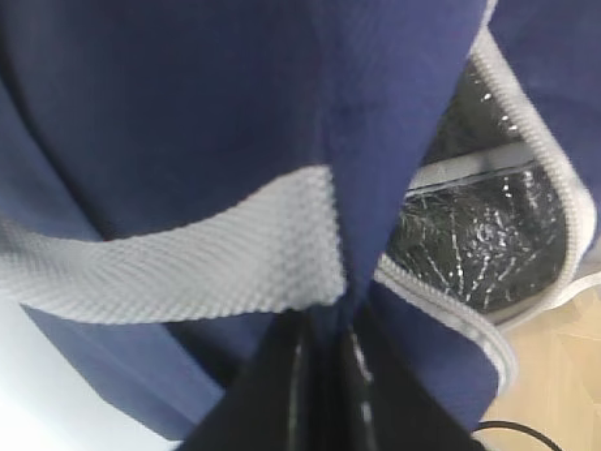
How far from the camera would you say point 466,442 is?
75 millimetres

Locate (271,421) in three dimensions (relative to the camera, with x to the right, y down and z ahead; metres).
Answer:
(-0.003, 0.024, 0.080)

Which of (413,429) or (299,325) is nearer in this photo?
(413,429)

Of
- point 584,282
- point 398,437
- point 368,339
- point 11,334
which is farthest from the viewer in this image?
point 584,282

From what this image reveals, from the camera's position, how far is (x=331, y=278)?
3.87 inches

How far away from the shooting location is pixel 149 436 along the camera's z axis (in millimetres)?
285

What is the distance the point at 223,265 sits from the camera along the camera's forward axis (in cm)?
10.5

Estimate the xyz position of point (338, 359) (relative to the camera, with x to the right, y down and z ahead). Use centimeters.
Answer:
(0.6, 2.0, 9.9)

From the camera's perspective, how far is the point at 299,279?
0.327 feet

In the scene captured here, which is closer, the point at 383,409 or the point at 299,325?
the point at 383,409

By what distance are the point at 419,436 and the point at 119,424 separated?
0.229m

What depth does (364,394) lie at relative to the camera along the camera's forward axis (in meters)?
0.086

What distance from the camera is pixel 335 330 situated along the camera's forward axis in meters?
0.104

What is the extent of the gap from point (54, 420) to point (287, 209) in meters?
0.209

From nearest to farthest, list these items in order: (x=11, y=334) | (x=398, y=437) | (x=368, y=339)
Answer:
(x=398, y=437), (x=368, y=339), (x=11, y=334)

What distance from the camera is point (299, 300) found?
100 millimetres

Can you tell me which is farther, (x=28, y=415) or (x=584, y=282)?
(x=584, y=282)

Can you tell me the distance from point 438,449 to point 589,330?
154.8cm

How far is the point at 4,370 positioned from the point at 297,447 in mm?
217

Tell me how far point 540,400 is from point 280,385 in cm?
144.8

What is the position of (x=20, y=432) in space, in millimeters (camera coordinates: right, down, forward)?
(-109, 80, 261)

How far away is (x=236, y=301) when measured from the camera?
0.104 metres
